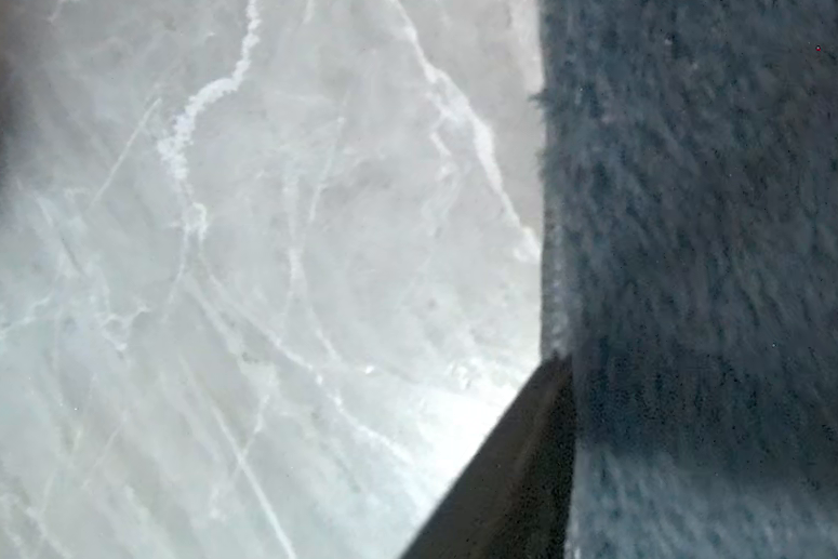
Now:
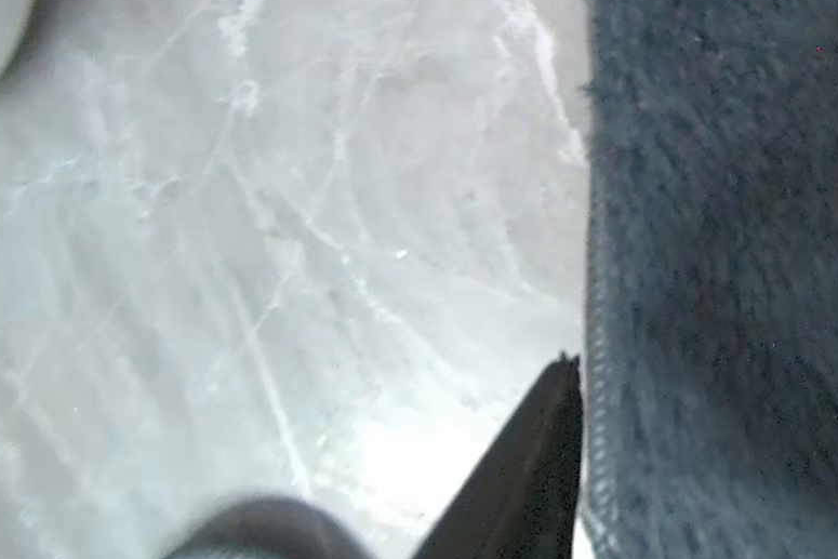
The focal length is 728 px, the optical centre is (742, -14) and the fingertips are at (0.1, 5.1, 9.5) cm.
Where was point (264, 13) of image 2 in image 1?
[198, 132]
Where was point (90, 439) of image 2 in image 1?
out of view
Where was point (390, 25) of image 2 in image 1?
[324, 132]
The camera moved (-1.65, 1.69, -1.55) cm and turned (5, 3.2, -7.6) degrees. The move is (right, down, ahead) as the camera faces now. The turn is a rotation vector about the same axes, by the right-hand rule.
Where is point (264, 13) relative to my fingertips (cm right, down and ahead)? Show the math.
In image 1: (198, 132)
Lens distortion: small
Without the rotation = (198, 132) rotated by (-5, -3.2, 7.6) degrees = (101, 126)
Disparity in x = 101 − 264 = -163 px
Pixels from centre = 101 − 742 = -641 px
Depth = (focal length × move right − pixels from centre × move ahead) ÷ disparity = (728 × (-1.65) − (-641) × (-1.55)) ÷ (-163) = (-1201.2 − 993.55) ÷ (-163) = -2194.75 ÷ (-163) = 13.5 cm
Right of the camera = (x − centre x) × depth ÷ focal length = (264 − 742) × 13.5 ÷ 728 = -8.9 cm
Down from the camera = (y − centre y) × depth ÷ focal length = (13 − (-14)) × 13.5 ÷ 728 = 0.5 cm
Offset = (right, down, depth) − fingertips = (-8.9, 0.5, 13.5) − (0.1, 5.1, 9.5) = (-9.0, -4.6, 4.0) cm
Would the fingertips close on that exact spot? no
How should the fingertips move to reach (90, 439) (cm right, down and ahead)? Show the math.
In image 1: out of view, so can't triangulate
Estimated depth ≈ 13.8 cm
Right of the camera ≈ -12.4 cm
Down from the camera ≈ 8.0 cm
Offset = (right, down, depth) − fingertips = (-12.4, 8.0, 13.8) − (0.1, 5.1, 9.5) = (-12.5, 2.9, 4.3) cm
Would the fingertips close on that exact spot? no
